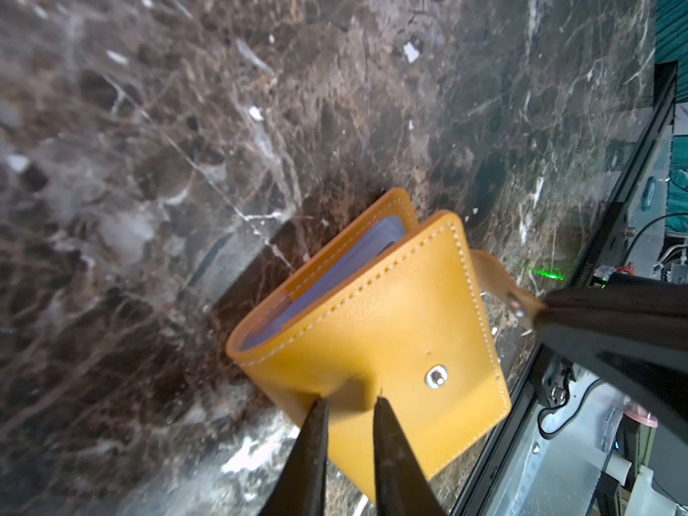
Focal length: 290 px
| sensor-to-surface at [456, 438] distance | 0.120 m |
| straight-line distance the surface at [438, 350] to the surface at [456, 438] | 0.048 m |
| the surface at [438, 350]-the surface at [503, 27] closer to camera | the surface at [438, 350] |
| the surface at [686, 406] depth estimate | 0.088 m |
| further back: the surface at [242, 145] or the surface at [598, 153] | the surface at [598, 153] |
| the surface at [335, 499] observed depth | 0.130 m |
